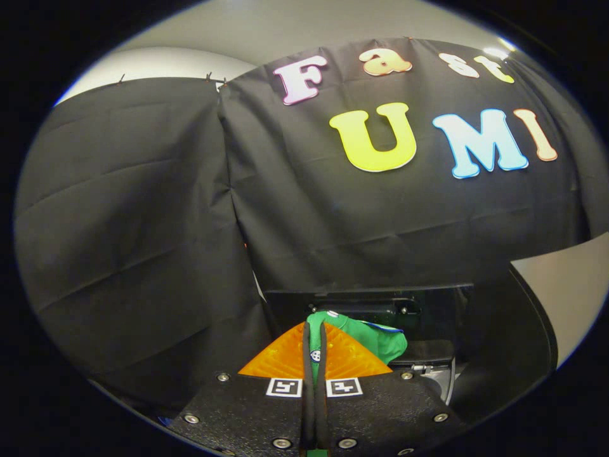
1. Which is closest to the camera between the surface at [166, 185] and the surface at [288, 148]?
The surface at [166, 185] is closer.
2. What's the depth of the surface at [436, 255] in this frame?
The surface at [436, 255] sits about 691 mm away.
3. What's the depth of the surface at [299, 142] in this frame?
782 mm from the camera.
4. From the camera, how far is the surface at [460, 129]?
Estimated at 547 mm.
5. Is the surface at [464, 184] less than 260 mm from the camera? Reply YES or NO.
NO
